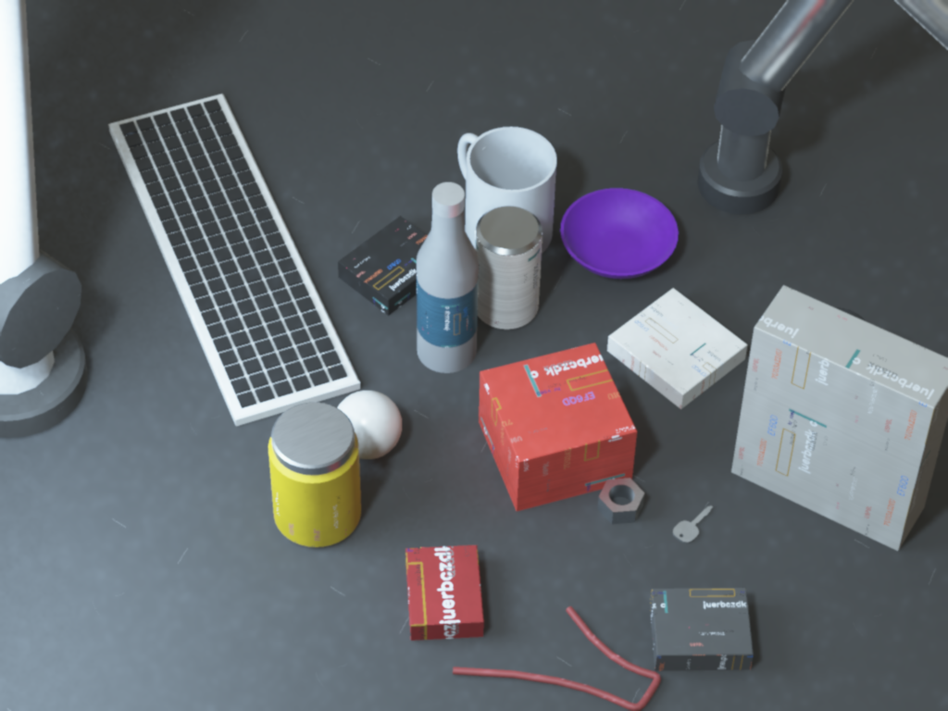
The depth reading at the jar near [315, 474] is 2.30 m.
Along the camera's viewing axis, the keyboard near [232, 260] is 2.59 m out.
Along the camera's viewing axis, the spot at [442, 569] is 2.34 m out.
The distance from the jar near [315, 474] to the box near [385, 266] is 0.35 m.
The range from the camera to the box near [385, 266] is 2.58 m.
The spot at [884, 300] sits 2.59 m from the camera.
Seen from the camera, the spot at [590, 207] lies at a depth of 2.64 m.
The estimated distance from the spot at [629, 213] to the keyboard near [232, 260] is 0.42 m.
